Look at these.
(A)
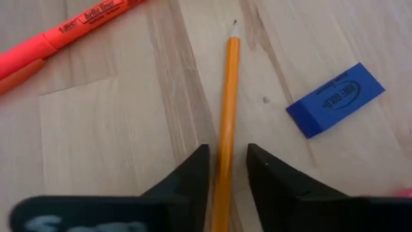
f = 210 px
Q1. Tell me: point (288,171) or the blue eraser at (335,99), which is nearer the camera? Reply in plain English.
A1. Point (288,171) is nearer.

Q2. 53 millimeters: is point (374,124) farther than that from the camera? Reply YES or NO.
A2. YES

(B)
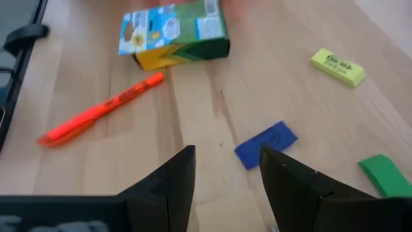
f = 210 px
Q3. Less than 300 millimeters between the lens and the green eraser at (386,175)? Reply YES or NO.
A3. YES

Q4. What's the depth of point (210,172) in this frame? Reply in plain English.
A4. The camera is 173 millimeters from point (210,172).

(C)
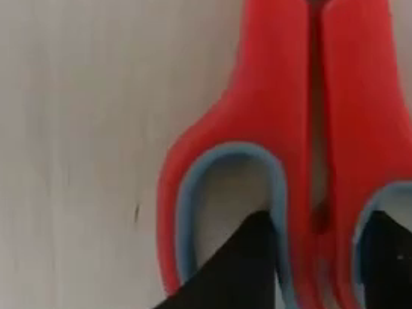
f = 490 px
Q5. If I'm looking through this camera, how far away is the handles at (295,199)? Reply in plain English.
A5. About 94 millimeters.

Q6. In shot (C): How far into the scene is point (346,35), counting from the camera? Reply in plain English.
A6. 84 millimeters or so.

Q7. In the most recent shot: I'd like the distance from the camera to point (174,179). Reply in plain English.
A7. About 96 millimeters from the camera.

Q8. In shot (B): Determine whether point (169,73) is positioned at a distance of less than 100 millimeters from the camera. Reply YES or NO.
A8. NO

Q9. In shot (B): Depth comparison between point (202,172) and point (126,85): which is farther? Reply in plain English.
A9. Point (126,85), it's more distant.

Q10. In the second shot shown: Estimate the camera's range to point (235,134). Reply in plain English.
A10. About 186 millimeters.

